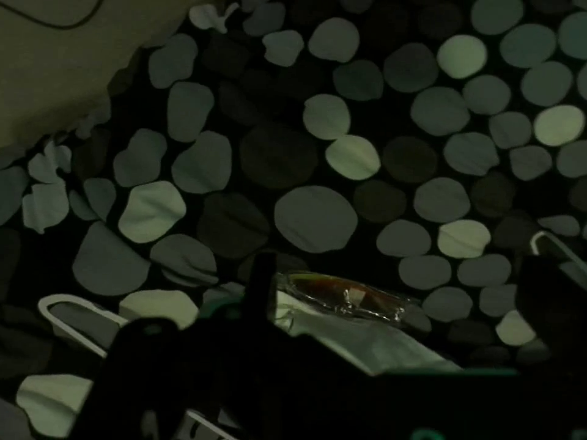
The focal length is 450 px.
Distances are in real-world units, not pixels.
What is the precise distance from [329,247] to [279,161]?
0.351ft

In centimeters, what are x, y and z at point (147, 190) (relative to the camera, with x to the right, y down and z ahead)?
(-16.1, -3.3, 50.0)

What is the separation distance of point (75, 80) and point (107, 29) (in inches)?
7.06

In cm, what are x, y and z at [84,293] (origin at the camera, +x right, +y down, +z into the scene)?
(-24.5, 8.6, 53.5)

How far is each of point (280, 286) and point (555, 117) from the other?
0.32 m

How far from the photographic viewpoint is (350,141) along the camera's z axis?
0.45 metres

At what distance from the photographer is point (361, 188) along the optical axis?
454 mm

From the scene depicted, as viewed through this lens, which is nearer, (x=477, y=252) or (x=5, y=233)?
(x=477, y=252)

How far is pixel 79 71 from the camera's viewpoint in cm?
130.3

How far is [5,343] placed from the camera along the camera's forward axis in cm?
57.4

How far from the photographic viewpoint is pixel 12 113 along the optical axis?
1377 mm

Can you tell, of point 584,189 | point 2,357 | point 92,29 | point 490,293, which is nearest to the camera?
point 584,189

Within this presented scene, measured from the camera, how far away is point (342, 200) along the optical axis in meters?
0.46

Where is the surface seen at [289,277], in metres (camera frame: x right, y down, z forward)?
(-0.004, 0.064, 0.492)

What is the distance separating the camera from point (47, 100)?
4.419 ft

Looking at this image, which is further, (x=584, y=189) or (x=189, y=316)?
(x=189, y=316)

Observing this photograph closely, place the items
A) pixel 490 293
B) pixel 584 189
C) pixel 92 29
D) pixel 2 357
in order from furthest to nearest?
pixel 92 29 > pixel 2 357 > pixel 490 293 > pixel 584 189

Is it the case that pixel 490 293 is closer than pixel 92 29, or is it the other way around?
pixel 490 293

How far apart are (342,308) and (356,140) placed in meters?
0.18

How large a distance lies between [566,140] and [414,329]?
250mm

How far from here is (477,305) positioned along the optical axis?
497 millimetres

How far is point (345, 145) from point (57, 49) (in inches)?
46.25

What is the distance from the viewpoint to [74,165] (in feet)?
1.73
